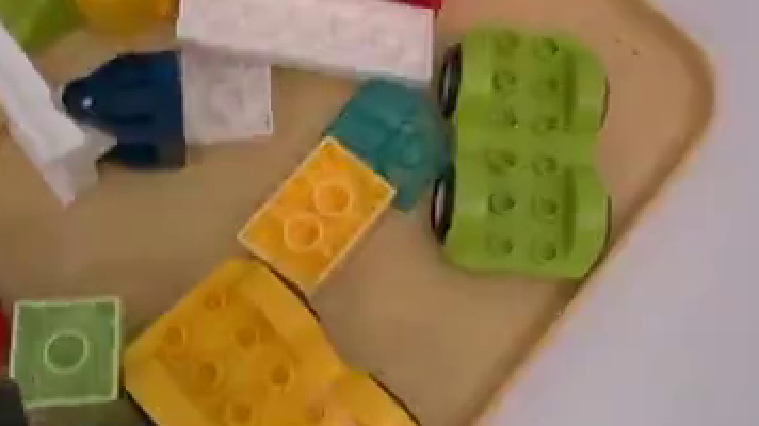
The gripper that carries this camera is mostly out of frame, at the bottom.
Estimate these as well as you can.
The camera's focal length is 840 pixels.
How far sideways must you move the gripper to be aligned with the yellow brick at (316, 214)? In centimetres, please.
3.8 centimetres left
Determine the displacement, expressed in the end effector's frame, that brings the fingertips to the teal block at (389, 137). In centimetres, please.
1.4 centimetres left, 7.1 centimetres down, 20.7 centimetres forward
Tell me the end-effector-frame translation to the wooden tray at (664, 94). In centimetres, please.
10.0 centimetres right, 7.3 centimetres down, 25.1 centimetres forward
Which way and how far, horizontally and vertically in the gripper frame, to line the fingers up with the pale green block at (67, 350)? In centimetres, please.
11.3 centimetres left, 10.6 centimetres down
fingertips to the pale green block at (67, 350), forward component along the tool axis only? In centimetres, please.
about 13.1 centimetres
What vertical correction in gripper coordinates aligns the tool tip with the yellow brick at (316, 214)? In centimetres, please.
8.4 centimetres down
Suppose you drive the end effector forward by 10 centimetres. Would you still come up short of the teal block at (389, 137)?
yes
